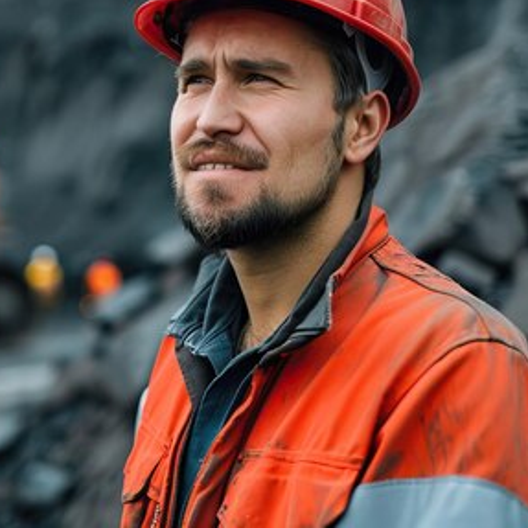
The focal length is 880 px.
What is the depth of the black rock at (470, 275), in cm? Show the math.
Edges: (441, 254), (494, 289)
True size ≈ 26.6 cm
Size in pixels = √((494 − 441)² + (289 − 254)²) = 64 px
Depth = focal length × true size ÷ size in pixels = 880 × 26.6 ÷ 64 = 365.8 cm
